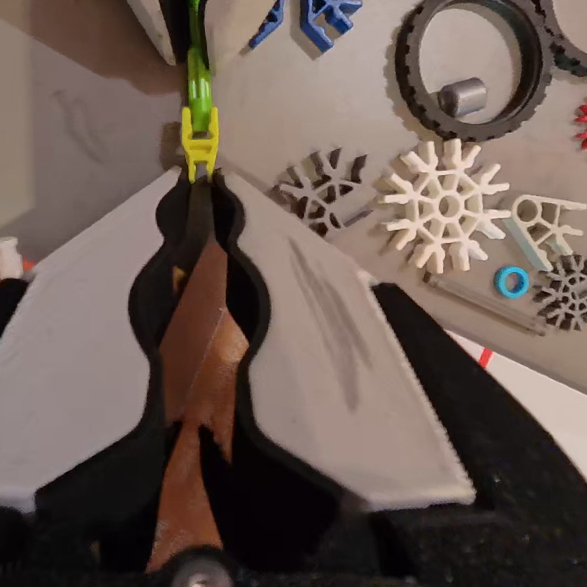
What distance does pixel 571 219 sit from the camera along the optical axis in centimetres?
18.2

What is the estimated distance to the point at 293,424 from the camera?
7.5 cm

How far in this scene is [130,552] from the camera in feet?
0.472

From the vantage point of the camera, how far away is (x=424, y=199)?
0.162m

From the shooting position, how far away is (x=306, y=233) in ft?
0.360

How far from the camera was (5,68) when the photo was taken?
13.0cm

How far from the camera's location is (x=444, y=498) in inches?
2.77
